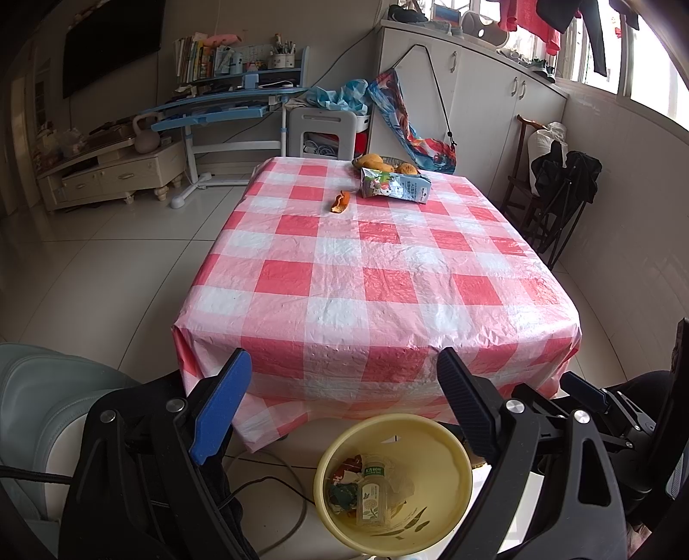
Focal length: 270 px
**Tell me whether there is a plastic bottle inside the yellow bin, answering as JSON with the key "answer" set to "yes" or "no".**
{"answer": "yes"}

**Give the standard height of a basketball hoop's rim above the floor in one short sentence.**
A standard basketball rim is 10 feet (about 3.05 metres) above the floor.

**Tell me the distance from the viewpoint to the carton located at (393,186). Reply in plain English.**
43.0 cm or so.

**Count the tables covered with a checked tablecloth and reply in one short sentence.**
There is one table covered with a checked tablecloth.

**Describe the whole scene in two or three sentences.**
A table with a red and white checked cover stands in a tiled room, with a patterned box and some orange-brown items near its far end. Behind it are a blue desk with books, white cabinets and a window with clothes hanging nearby. In the foreground, a yellow bin holding some rubbish sits between dark gripper parts.

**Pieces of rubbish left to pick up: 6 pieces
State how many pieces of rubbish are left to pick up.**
6 pieces

